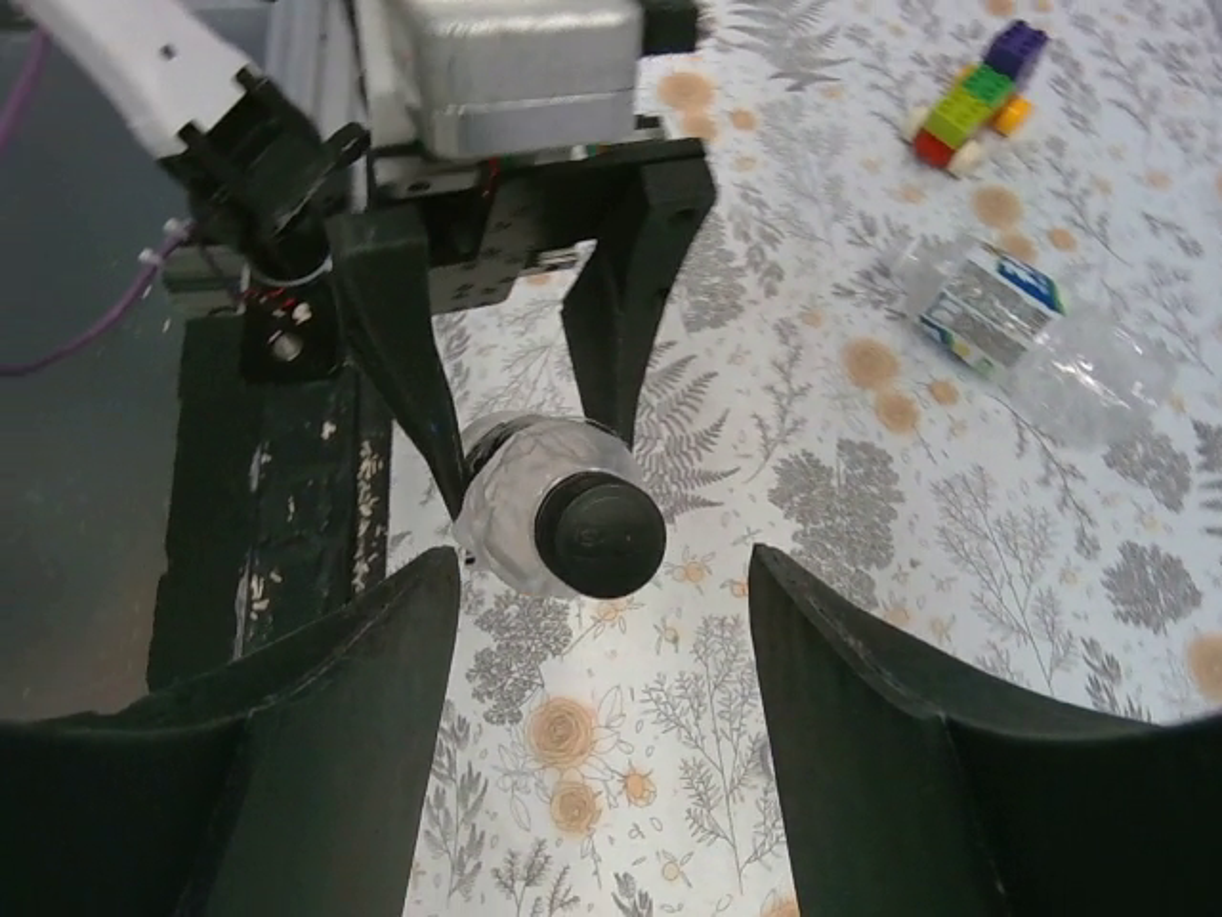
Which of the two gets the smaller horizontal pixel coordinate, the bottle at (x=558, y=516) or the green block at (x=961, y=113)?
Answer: The bottle
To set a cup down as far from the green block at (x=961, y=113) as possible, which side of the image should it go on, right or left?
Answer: Left
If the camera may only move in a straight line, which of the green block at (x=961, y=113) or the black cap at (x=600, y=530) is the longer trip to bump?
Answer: The green block
